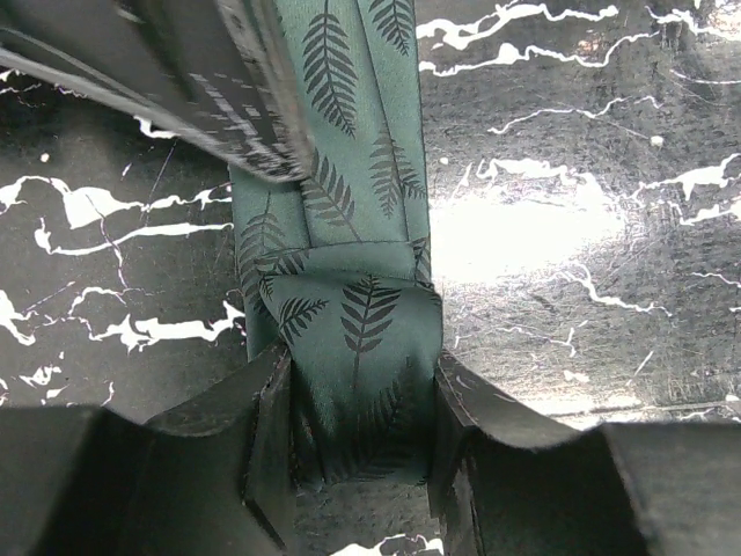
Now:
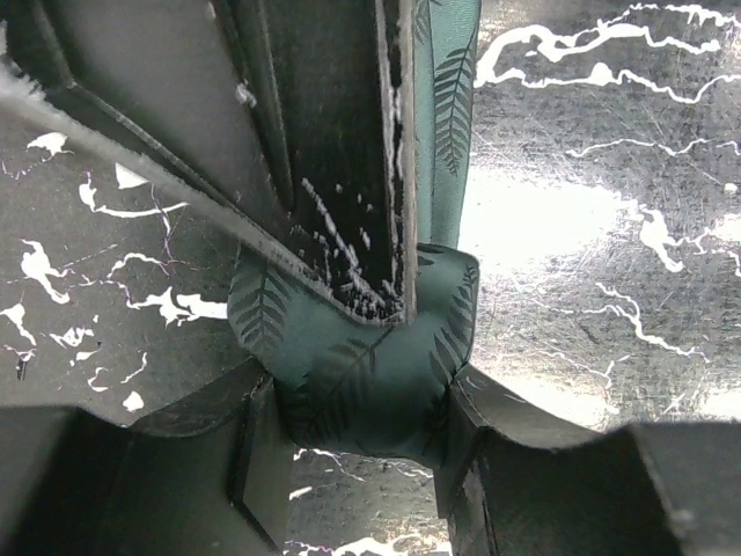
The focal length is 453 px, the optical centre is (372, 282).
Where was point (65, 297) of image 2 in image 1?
[31, 338]
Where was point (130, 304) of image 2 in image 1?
[92, 336]
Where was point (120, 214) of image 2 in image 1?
[75, 253]
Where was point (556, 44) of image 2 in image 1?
[460, 33]
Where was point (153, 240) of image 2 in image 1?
[107, 272]
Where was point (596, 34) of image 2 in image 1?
[497, 18]
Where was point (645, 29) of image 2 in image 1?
[542, 6]
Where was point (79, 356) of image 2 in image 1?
[49, 394]
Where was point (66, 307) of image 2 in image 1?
[33, 348]
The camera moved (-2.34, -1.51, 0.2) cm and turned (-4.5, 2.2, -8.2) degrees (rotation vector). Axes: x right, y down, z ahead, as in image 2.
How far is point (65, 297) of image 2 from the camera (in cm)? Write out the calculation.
In image 1: (31, 338)
Lens distortion: small
Corrected for the turn = (31, 338) rotated by (4.5, -2.2, 8.2) degrees = (2, 252)
Disparity in x = 2 - 65 = -63 px
Pixels from centre = 2 - 372 = -370 px
Depth = (focal length × move right - pixels from centre × move ahead) / disparity = (453 × (-2.34) - (-370) × 0.2) / (-63) = (-1060.02 - (-74)) / (-63) = -986.02 / (-63) = 15.7 cm
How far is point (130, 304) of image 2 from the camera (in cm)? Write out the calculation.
In image 1: (92, 336)
Lens distortion: small
Corrected for the turn = (92, 336) rotated by (4.5, -2.2, 8.2) degrees = (66, 259)
Disparity in x = 66 - 130 = -64 px
Pixels from centre = 66 - 372 = -306 px
Depth = (focal length × move right - pixels from centre × move ahead) / disparity = (453 × (-2.34) - (-306) × 0.2) / (-64) = (-1060.02 - (-61.2)) / (-64) = -998.82 / (-64) = 15.6 cm
